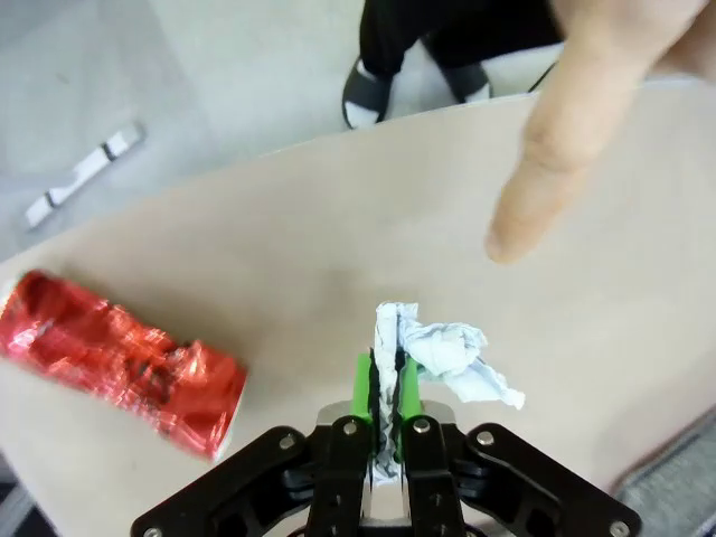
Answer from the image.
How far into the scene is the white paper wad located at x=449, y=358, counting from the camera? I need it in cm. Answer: The camera is separated from the white paper wad located at x=449, y=358 by 13.9 centimeters.
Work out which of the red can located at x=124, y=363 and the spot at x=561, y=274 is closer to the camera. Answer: In this photo, of the red can located at x=124, y=363 and the spot at x=561, y=274, the one closer to the camera is the red can located at x=124, y=363.
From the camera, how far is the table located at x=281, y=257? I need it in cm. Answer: The camera is separated from the table located at x=281, y=257 by 18.7 centimeters.
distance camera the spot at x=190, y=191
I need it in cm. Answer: The spot at x=190, y=191 lies at roughly 17.5 centimeters from the camera.
